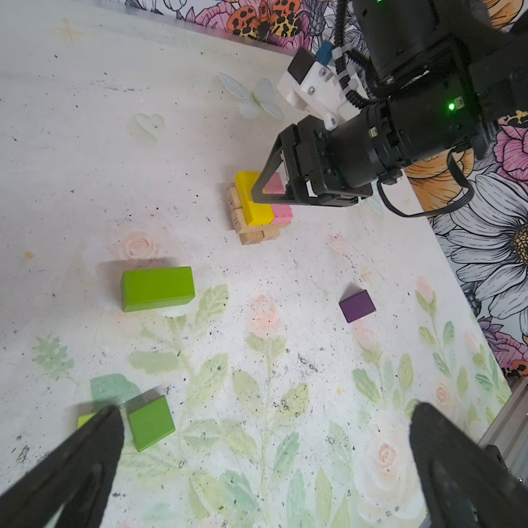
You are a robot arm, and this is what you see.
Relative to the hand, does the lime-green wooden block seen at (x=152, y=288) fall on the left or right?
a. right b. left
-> b
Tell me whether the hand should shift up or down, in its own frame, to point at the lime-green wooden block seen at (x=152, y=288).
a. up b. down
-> b
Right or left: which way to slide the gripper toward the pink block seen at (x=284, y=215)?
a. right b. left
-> a
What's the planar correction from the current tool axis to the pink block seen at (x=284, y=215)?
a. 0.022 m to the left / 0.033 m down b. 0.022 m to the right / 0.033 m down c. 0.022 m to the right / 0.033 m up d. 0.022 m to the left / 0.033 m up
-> b
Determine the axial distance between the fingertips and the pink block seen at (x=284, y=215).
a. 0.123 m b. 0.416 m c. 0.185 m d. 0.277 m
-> d
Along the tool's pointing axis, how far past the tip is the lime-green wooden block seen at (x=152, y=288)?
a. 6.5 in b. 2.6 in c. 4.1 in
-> a
